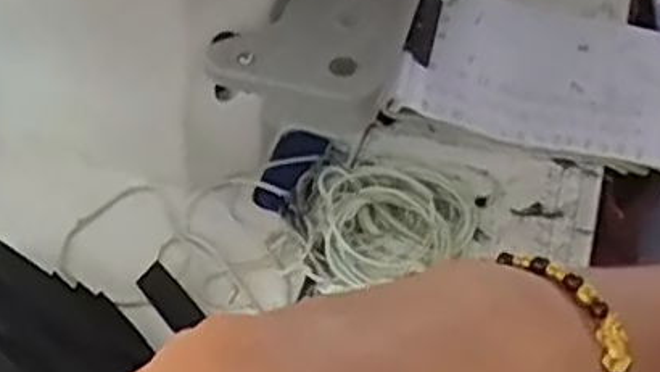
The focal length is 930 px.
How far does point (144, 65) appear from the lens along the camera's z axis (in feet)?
1.261

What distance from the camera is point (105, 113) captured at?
40.8 centimetres

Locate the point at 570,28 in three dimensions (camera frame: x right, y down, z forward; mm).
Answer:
(131, -86, 507)

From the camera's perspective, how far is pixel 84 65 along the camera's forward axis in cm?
39.2

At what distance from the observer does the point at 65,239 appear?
0.412 metres

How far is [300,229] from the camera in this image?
41.9 centimetres

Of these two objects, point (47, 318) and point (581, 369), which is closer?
point (581, 369)

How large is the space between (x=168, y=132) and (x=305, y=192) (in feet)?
0.230

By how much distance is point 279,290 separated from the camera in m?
0.403

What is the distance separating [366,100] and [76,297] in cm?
14.1

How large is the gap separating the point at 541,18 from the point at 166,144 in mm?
228

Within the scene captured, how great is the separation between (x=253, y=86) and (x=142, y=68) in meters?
0.054

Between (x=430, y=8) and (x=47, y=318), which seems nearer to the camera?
(x=47, y=318)

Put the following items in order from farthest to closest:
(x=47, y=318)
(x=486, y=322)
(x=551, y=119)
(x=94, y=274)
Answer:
1. (x=551, y=119)
2. (x=94, y=274)
3. (x=47, y=318)
4. (x=486, y=322)

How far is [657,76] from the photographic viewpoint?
477 millimetres

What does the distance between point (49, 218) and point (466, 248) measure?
0.617ft

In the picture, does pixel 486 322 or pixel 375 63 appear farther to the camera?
pixel 375 63

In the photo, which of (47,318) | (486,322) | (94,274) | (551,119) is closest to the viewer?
(486,322)

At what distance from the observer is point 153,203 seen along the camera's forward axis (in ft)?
1.395

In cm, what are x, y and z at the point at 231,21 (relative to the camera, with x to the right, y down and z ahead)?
(-4.0, -6.6, 37.2)

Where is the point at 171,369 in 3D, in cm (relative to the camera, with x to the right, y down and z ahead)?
(-3.1, 3.5, 18.0)

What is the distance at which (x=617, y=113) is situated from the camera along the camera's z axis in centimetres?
46.1

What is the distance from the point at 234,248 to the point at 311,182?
2.01 inches
